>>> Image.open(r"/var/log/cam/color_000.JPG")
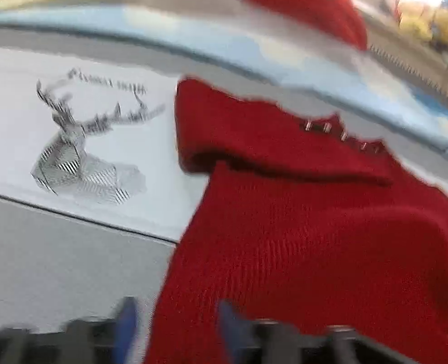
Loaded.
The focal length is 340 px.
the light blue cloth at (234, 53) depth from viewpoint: 67.3 centimetres
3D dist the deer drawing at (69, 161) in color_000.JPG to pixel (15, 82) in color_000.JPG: 20.7 centimetres
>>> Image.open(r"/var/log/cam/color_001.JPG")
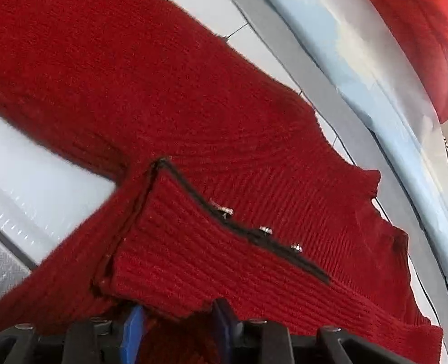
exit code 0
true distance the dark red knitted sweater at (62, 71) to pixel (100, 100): 2.9 centimetres
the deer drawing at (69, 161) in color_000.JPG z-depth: 36.2 centimetres
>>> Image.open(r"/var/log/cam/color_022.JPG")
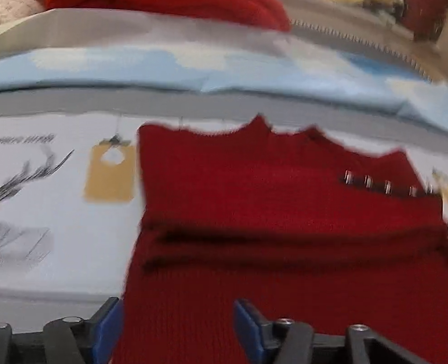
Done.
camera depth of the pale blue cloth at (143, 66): 65.5 centimetres
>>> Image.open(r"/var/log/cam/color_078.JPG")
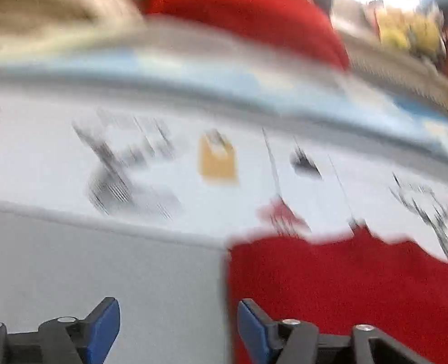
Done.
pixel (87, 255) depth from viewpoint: 37.6 centimetres
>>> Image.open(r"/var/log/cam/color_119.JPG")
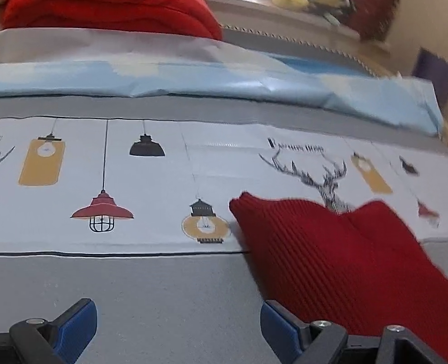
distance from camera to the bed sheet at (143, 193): 48.2 centimetres
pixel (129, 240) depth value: 41.0 centimetres
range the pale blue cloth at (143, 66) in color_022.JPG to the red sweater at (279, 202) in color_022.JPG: 42.6 centimetres
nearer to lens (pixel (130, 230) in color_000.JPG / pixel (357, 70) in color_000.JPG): pixel (130, 230) in color_000.JPG
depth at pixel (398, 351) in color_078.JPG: 7.8 centimetres
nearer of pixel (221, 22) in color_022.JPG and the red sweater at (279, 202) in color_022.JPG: the red sweater at (279, 202) in color_022.JPG
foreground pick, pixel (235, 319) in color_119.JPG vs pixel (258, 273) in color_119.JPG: pixel (235, 319) in color_119.JPG
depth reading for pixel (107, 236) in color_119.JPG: 40.7 centimetres
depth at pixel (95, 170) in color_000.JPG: 36.5 centimetres
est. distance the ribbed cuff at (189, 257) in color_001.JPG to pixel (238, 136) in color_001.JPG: 10.7 centimetres
